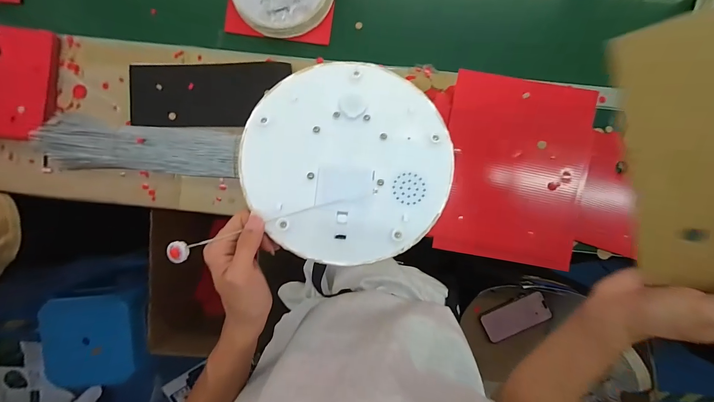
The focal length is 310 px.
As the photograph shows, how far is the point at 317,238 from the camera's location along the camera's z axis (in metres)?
0.292

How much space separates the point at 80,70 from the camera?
25.20 inches

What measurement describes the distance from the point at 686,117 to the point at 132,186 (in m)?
0.963

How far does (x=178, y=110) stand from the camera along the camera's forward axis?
62.9 centimetres

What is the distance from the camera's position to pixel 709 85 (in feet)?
1.343

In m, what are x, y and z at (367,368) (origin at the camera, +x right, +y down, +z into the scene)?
(0.010, 0.151, 0.277)

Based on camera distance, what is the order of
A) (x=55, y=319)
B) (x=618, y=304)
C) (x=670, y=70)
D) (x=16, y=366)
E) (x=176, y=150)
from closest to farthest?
1. (x=618, y=304)
2. (x=670, y=70)
3. (x=176, y=150)
4. (x=55, y=319)
5. (x=16, y=366)

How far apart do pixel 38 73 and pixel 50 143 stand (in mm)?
150

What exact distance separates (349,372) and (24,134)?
822mm

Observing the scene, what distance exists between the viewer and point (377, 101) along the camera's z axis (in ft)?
1.062

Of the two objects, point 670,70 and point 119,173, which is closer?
point 670,70

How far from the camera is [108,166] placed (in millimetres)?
632

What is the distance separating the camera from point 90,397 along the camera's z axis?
146.0cm

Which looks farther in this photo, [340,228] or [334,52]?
[334,52]

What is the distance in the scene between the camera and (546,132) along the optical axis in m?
0.492

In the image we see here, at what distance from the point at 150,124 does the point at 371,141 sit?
1.819 ft

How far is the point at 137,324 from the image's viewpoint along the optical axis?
0.962 m

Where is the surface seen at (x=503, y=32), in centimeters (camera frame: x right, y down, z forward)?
(31.9, -36.8, 67.0)

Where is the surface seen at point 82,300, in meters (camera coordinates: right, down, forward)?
(-0.889, 0.323, 0.994)

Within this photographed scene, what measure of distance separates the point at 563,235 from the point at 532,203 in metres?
0.067

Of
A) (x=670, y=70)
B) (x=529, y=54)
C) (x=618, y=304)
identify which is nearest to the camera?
(x=618, y=304)

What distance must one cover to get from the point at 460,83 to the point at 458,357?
1.533 ft

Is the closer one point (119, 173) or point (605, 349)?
point (605, 349)
